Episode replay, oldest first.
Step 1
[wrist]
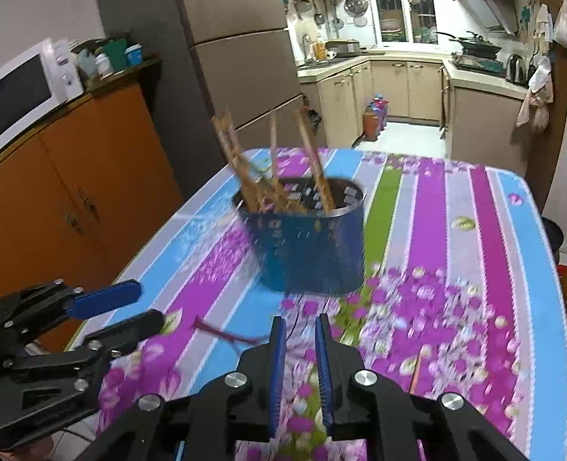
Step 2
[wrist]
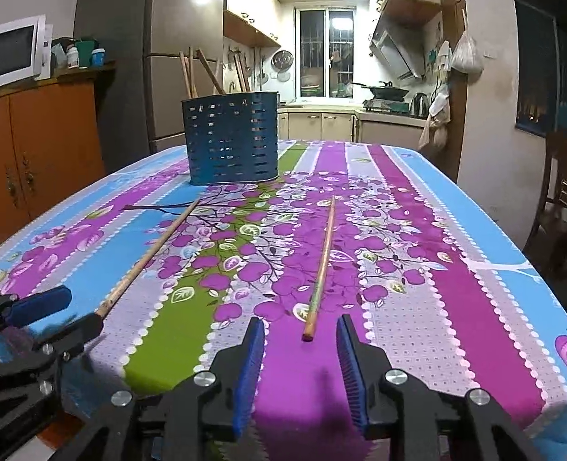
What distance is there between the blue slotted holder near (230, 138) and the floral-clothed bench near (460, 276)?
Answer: It comes to 35.3 cm.
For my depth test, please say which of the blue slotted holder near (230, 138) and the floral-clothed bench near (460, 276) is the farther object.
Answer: The blue slotted holder, by depth.
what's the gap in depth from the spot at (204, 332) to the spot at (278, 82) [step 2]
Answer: About 319.9 cm.
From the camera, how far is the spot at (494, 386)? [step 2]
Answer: I'd say 10.6 cm.
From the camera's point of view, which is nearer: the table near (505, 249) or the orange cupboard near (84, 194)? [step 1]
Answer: The nearer one is the table.
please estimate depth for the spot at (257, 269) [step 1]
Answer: Close to 43.7 cm.
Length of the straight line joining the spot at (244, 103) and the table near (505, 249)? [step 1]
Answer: They're about 95.0 cm apart.
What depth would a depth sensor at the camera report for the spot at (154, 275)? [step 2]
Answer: Roughly 22.0 cm.
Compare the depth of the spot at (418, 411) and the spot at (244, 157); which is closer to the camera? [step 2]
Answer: The nearer one is the spot at (418, 411).
